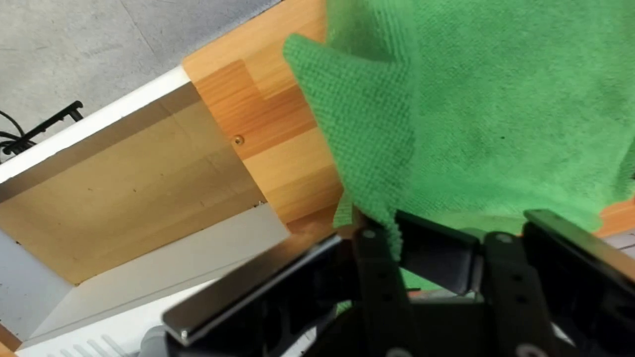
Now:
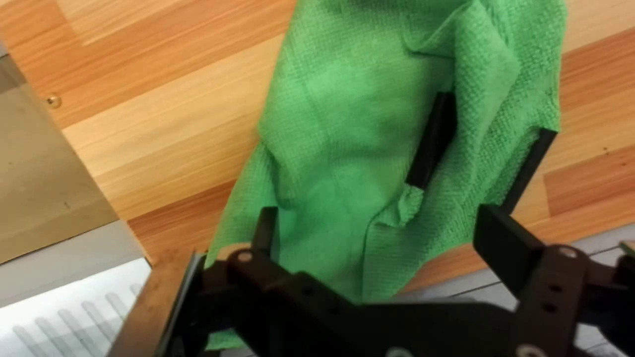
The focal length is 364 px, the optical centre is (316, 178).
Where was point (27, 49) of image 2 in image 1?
[223, 104]
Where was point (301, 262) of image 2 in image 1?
hidden
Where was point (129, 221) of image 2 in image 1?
[287, 223]
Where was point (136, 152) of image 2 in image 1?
[297, 174]
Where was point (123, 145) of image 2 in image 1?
[287, 169]
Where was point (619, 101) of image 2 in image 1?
out of view
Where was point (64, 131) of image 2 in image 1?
[244, 161]
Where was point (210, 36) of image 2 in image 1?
hidden
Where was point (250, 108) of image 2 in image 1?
hidden
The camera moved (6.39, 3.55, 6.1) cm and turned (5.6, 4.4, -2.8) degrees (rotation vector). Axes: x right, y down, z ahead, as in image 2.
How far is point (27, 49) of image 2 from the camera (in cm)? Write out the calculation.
In image 1: (223, 104)
Lens distortion: small
Without the rotation = (223, 104) rotated by (-5.6, -4.4, 2.8) degrees = (197, 134)
Shift in x = 197 - 27 = 170 px
Pixels from centre = 197 - 316 = -119 px
Depth = (focal length · move right - pixels from centre · move ahead) / shift = (364 · 6.39 - (-119) · 6.1) / 170 = (2325.96 - (-725.9)) / 170 = 3051.86 / 170 = 18.0 cm
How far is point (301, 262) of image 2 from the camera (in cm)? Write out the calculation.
In image 1: hidden, so can't triangulate
Depth by eye ≈ 20.5 cm
